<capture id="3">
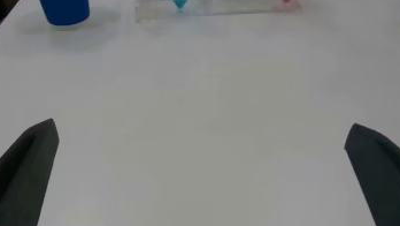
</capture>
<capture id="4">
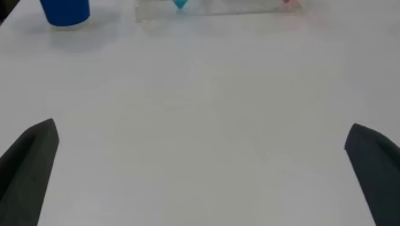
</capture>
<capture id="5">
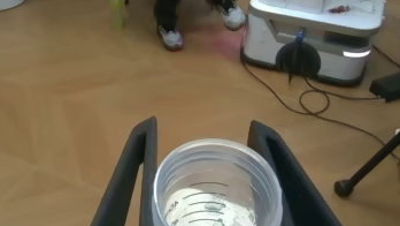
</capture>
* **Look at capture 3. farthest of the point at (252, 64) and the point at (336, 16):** the point at (336, 16)
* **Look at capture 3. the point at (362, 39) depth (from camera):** 0.475 m
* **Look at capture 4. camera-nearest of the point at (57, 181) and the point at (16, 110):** the point at (57, 181)
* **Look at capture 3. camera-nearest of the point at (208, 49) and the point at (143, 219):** the point at (143, 219)
